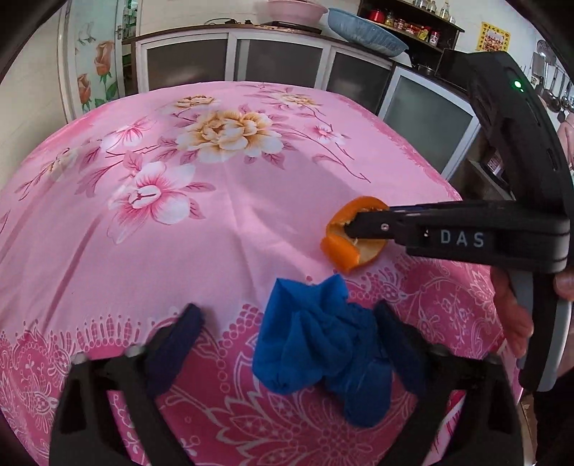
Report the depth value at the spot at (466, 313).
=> Close to 14.2 centimeters.
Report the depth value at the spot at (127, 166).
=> Close to 18.1 centimeters.
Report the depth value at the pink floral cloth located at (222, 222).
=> Close to 15.6 centimeters.
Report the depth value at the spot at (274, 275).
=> Close to 13.7 centimeters.
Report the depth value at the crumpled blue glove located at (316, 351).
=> Close to 8.4 centimeters.
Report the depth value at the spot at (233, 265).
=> Close to 13.5 centimeters.
